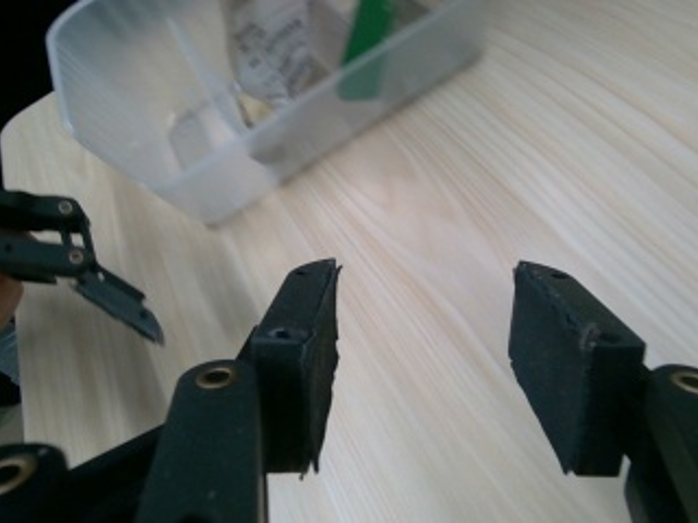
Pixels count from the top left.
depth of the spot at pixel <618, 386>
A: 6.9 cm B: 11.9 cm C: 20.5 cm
A
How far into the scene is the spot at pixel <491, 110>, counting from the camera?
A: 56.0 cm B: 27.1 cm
B
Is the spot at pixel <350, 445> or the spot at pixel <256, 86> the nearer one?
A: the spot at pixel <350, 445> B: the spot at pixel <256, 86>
A
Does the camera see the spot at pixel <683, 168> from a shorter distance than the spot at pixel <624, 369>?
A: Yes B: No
B
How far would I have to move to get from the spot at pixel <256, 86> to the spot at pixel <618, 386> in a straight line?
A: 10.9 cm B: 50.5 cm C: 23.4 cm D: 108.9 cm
C
